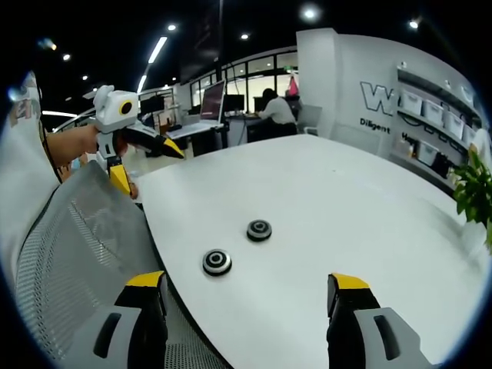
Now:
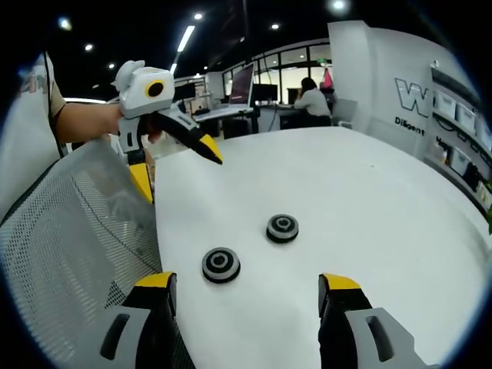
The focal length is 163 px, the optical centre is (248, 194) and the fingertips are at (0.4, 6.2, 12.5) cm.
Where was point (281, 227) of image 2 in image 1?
[258, 229]
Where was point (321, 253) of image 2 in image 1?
[299, 250]
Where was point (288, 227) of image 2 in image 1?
[263, 229]
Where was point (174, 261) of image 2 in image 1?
[176, 263]
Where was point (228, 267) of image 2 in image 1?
[223, 263]
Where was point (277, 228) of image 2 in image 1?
[255, 230]
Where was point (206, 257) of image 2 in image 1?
[205, 257]
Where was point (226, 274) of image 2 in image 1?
[222, 268]
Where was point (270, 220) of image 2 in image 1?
[249, 224]
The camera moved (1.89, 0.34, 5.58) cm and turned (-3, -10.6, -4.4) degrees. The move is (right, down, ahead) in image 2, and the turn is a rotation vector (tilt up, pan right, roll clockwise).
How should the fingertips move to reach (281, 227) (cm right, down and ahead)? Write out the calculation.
Match in image 1: (258, 229)
Lens distortion: small
Corrected for the turn = (258, 229) rotated by (3, 10.6, 4.4) degrees = (286, 223)
Disparity in x = 286 - 281 = 5 px, too small to triangulate
Depth ≈ 20.5 cm
Right of the camera ≈ 4.4 cm
Down from the camera ≈ 4.2 cm
From the fingertips = (right, down, depth) - fingertips = (4.4, 4.2, 20.5) - (0.4, 6.2, 12.5) = (4.0, -2.0, 8.0) cm
Between the fingers? no
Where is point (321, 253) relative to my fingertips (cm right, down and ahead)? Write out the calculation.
Match in image 1: (299, 250)
Lens distortion: too large to triangulate
Depth ≈ 18.6 cm
Right of the camera ≈ 9.5 cm
Down from the camera ≈ 7.6 cm
From the fingertips = (right, down, depth) - fingertips = (9.5, 7.6, 18.6) - (0.4, 6.2, 12.5) = (9.1, 1.4, 6.1) cm
Between the fingers? no
